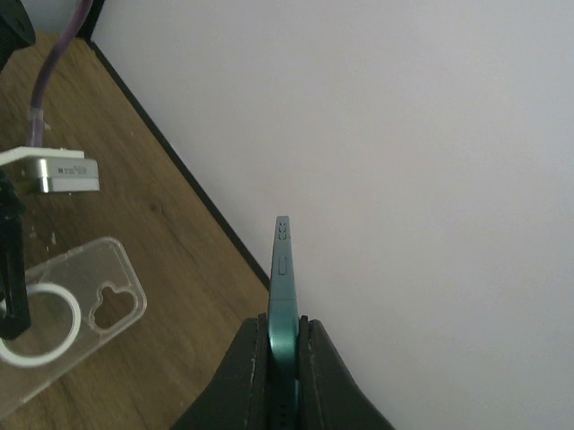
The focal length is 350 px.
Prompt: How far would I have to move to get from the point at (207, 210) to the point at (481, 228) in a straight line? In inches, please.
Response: Approx. 15.9 in

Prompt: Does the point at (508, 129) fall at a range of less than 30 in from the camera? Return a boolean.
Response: True

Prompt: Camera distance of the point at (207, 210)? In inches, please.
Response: Approx. 23.2 in

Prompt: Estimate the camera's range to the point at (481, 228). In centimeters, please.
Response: Approx. 42.2 cm

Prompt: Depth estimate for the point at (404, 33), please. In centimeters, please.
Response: Approx. 41.3 cm

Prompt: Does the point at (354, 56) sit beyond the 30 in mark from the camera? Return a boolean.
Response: False

